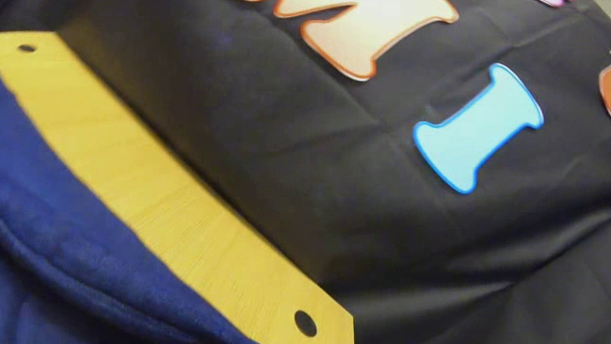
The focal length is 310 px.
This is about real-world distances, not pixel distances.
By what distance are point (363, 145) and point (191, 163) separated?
0.321 metres

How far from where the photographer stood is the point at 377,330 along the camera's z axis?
0.647 m

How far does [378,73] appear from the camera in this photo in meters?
0.480

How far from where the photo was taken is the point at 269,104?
49.8 cm

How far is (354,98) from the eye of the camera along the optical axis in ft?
1.609

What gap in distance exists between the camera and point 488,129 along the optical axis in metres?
0.493

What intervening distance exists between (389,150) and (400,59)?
0.615ft

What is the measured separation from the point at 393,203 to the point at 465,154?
176 millimetres

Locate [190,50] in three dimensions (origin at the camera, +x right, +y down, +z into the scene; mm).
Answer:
(-201, -262, 477)

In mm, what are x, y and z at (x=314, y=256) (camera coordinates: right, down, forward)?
(19, 194, 585)

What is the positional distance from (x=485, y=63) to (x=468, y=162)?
23.3 cm

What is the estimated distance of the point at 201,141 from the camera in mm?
528

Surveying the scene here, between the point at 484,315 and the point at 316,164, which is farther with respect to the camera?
the point at 484,315

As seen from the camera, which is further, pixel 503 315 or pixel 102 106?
pixel 503 315

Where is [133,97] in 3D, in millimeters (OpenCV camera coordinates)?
(-336, -191, 517)

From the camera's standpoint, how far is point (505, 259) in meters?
0.570

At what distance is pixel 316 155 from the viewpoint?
0.517 meters

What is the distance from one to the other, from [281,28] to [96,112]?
0.371 metres

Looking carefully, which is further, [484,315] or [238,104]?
[484,315]

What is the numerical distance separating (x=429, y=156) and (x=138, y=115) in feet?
1.879

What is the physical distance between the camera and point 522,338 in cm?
46.1
